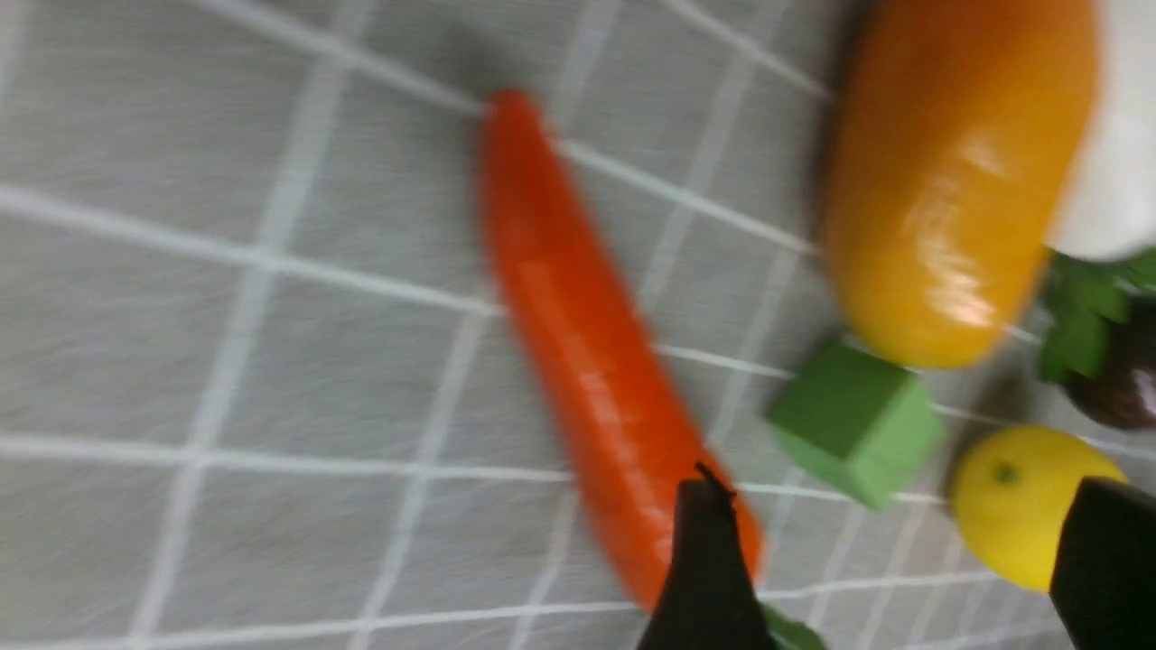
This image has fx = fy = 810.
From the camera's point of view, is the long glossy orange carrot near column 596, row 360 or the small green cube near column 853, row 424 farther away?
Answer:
small green cube
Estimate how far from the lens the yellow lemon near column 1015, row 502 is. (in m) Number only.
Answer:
0.314
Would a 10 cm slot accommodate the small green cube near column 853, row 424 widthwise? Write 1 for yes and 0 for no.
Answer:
1
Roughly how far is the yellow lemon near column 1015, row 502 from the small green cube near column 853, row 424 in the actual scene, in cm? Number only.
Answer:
12.4
